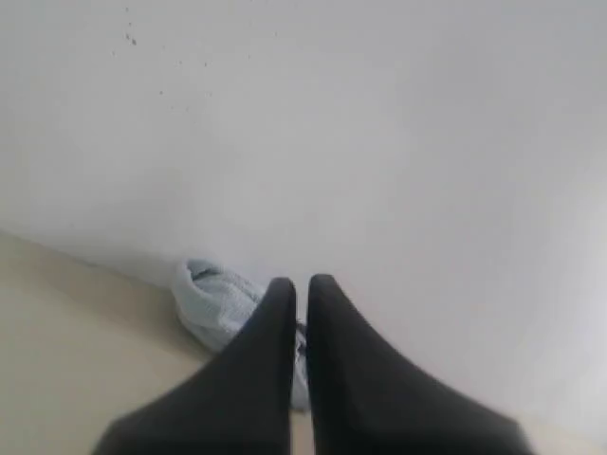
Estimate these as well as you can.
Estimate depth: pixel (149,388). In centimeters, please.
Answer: 54.0 cm
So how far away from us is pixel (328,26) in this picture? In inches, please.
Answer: 27.2 in
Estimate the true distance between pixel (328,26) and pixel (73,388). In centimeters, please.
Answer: 56.5 cm
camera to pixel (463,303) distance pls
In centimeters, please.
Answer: 93.0 cm
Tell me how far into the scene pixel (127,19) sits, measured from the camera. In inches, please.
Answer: 23.2 in
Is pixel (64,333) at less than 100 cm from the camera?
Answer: Yep
